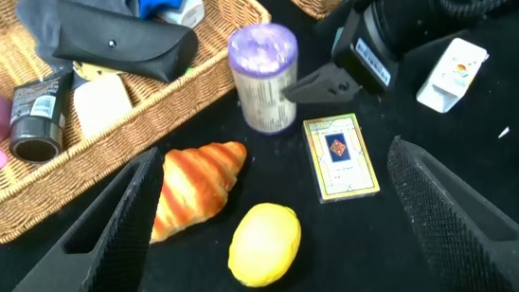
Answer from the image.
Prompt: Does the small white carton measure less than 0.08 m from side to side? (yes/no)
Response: Yes.

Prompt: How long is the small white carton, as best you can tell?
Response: It's 0.089 m long.

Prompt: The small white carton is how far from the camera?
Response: About 0.350 m from the camera.

